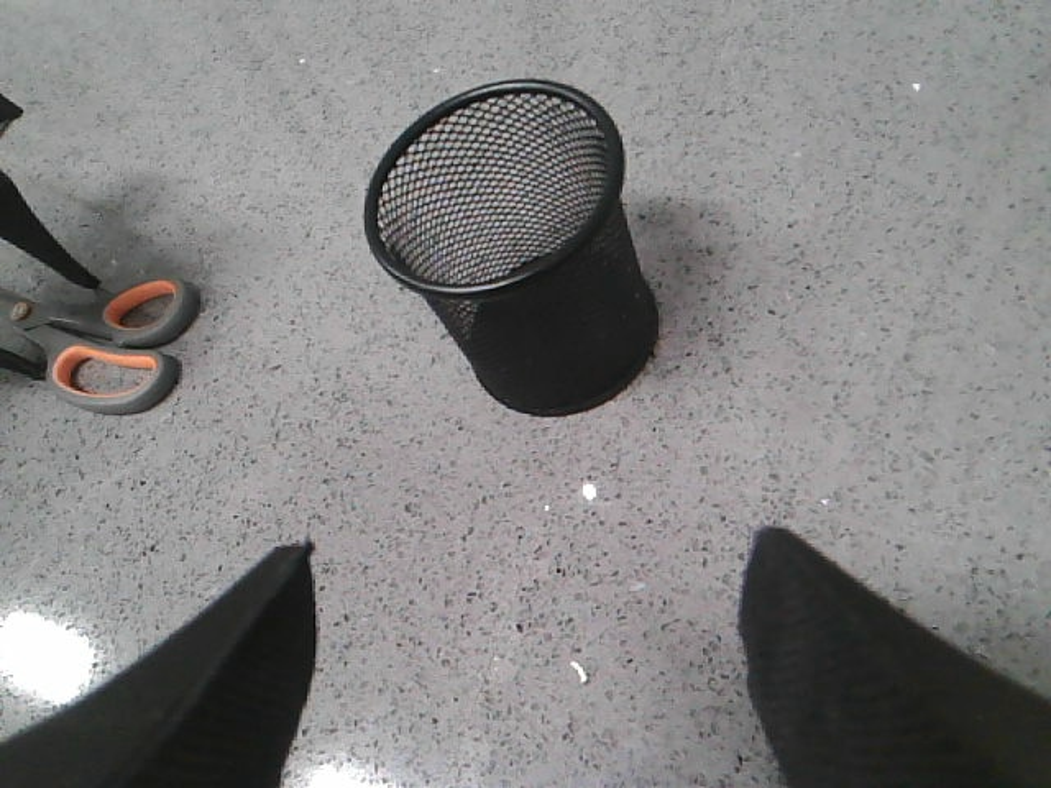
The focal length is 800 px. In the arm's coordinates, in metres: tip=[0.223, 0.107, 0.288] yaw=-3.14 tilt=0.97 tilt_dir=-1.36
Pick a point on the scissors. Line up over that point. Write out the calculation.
Scissors: at (56, 327)
Spot straight below the gripper: (700, 758)
Gap right in the picture ≈ -0.303 m
Gap up in the picture ≈ 0.225 m
Picture right, in the arm's axes = (cos(yaw), sin(yaw)) = (cos(-3.14), sin(-3.14)) = (-1.000, -0.002)
Picture up, in the arm's axes = (-sin(yaw), cos(yaw)) = (0.002, -1.000)
Move = gap right · picture right + gap up · picture up = -0.303 · (-1.000, -0.002) + 0.225 · (0.002, -1.000) = (0.303, -0.224) m
Target = tip + move = (0.223, 0.107) + (0.303, -0.224) = (0.526, -0.117) m
Distance to move = √(0.303² + (-0.224)²) = 0.377 m
Already lined up (within 0.02 m)? 0.377 ≥ 0.02, so no
